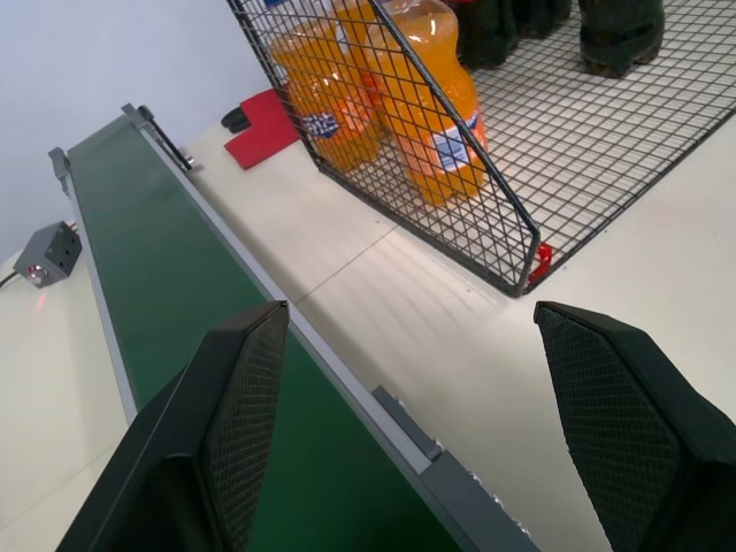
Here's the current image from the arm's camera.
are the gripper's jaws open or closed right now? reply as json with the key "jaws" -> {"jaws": "open"}
Which of point (263, 311) and point (323, 153) is at the greater distance from the camera? Use a full sentence. -> Looking at point (263, 311) and point (323, 153), the one further back is point (323, 153).
Can you tell me which is farther away, the small grey box at (45, 252) or point (375, 213)? Use a full sentence. -> Of the small grey box at (45, 252) and point (375, 213), the more remote from the camera is the small grey box at (45, 252).
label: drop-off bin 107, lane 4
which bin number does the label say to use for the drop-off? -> the label says to use bin 107.
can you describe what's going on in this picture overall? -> a gripper's two dark jaws reach in over a pale tabletop with a green conveyor belt running along it. next to the belt there's a black wire basket holding bottles of orange drink and some dark items. a small grey box and a red piece of material sit further back.
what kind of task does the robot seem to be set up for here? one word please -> sorting
What distance separates point (672, 367) from the camera? A rough figure will do. Use a full sentence. -> The camera sees point (672, 367) at a depth of 0.07 metres.
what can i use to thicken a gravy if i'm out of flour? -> cornstarch mixed with cold water
Give me the range from the camera to point (623, 190). A rough figure will do. Use a full sentence. -> The photo places point (623, 190) at a depth of 0.29 metres.
